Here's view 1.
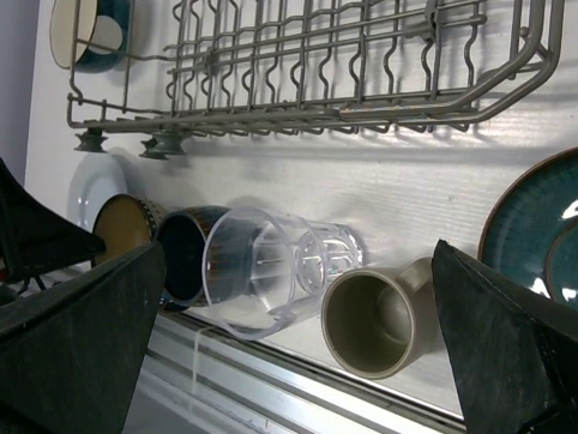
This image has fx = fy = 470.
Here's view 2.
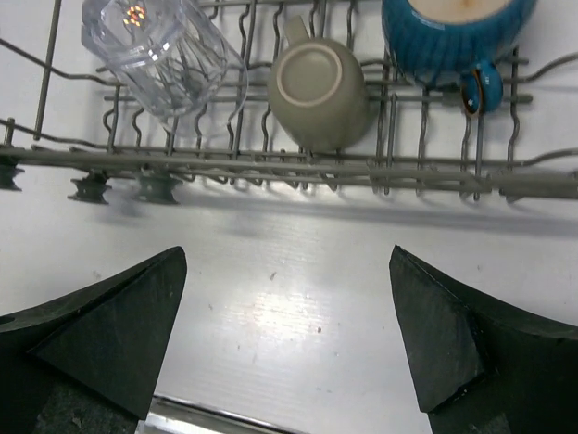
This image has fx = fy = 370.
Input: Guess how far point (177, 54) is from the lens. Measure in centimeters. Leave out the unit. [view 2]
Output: 21.5
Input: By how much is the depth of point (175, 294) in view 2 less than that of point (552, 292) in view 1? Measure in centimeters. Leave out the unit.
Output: 11.9
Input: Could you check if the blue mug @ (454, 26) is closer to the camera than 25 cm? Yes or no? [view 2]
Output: yes
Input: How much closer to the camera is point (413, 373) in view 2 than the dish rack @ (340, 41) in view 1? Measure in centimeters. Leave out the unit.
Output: 23.2
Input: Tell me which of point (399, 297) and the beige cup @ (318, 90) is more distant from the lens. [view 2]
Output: beige cup @ (318, 90)
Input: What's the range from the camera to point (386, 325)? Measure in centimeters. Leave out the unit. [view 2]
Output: 25.5
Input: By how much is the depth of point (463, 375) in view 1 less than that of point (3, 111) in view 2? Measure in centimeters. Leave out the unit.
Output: 25.8
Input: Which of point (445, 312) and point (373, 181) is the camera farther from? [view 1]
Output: point (373, 181)
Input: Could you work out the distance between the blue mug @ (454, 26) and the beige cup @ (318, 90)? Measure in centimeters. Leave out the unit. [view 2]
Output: 7.9
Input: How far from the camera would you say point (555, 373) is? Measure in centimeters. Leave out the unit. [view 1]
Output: 7.2
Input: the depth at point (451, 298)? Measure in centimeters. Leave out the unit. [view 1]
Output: 12.7
